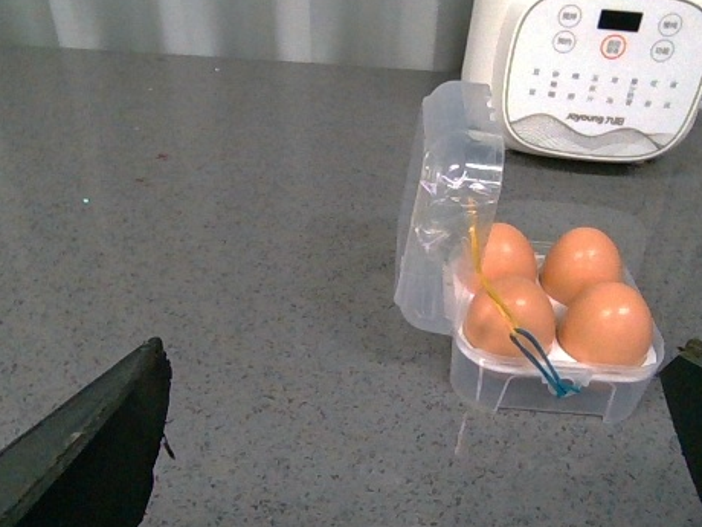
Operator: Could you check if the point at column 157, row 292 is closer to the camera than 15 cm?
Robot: No.
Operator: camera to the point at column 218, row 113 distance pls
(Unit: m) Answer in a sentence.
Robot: From where the picture was taken, the point at column 218, row 113 is about 0.603 m away.
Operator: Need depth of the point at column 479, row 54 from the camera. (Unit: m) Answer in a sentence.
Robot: The depth of the point at column 479, row 54 is 0.519 m.
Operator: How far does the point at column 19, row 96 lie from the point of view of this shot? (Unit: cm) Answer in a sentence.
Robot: The camera is separated from the point at column 19, row 96 by 61.9 cm.
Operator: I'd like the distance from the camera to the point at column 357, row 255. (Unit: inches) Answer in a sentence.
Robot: In camera coordinates, the point at column 357, row 255 has a depth of 15.9 in.
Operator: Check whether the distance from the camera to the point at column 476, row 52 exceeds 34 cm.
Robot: Yes.
